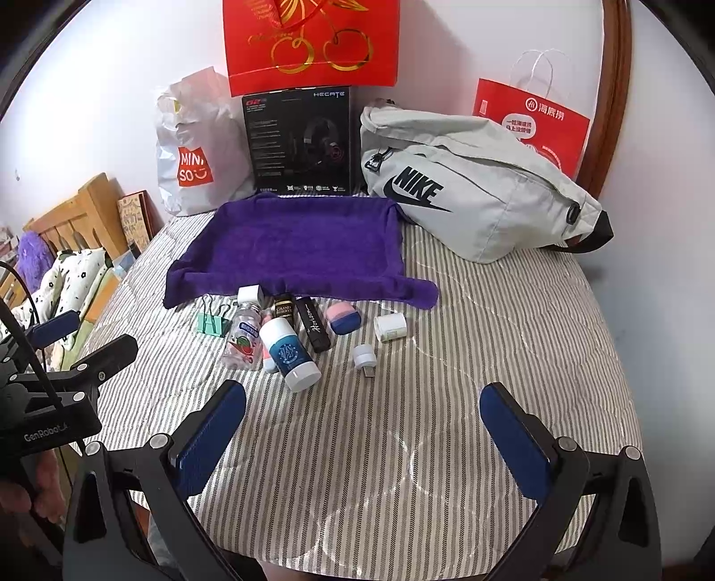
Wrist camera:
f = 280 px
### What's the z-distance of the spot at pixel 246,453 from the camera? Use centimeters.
22.6 cm, roughly.

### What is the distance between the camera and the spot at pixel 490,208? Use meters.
0.330 m.

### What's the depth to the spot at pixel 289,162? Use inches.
It's 19.3 in away.

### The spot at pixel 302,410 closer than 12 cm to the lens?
No

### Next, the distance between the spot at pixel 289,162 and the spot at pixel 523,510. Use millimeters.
About 659 mm apart.

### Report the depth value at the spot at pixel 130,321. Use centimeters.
Maybe 33.1 cm.

